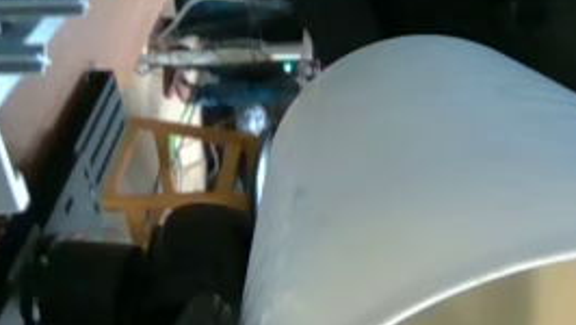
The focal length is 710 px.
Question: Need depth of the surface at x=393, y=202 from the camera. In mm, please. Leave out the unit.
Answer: 78

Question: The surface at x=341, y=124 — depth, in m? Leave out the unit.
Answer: 0.103

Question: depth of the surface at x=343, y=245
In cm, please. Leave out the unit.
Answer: 7.6

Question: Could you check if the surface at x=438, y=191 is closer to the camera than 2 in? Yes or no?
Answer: no

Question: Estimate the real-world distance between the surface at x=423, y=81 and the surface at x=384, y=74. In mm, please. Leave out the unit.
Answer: 9

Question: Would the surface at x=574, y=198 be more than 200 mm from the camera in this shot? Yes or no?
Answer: no

